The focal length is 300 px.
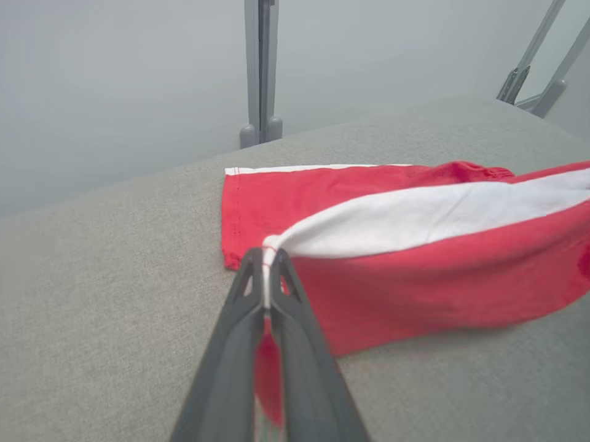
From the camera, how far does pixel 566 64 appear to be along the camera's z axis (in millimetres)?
1003

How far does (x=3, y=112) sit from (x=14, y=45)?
10.6cm

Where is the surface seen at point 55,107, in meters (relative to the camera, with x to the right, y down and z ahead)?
(-0.404, -0.194, 0.476)

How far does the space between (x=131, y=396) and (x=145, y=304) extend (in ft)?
0.232

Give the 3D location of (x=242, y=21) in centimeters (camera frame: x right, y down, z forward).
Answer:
(-9.8, -37.4, 56.6)

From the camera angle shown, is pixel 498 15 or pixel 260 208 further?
pixel 498 15

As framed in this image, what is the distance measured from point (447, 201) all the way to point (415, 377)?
147 mm

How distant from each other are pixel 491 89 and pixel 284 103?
85.3 cm

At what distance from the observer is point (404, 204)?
5.86 inches

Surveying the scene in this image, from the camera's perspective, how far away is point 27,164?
0.501 m

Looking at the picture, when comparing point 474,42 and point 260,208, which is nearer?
point 260,208

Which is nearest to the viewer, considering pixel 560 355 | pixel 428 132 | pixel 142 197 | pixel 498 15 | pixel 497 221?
pixel 497 221

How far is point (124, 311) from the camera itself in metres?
0.233

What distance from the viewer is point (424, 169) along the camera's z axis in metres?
0.379

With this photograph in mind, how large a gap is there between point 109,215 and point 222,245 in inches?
5.59

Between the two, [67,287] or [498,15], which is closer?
[67,287]

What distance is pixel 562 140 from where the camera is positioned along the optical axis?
0.526m

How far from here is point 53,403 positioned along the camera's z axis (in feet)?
0.601

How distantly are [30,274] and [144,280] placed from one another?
0.367 feet

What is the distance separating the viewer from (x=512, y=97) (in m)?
1.183

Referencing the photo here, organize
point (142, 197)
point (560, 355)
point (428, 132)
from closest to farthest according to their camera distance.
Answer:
point (560, 355)
point (142, 197)
point (428, 132)

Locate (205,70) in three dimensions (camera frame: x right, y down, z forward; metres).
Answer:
(-0.173, -0.292, 0.582)

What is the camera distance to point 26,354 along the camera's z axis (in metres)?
0.203
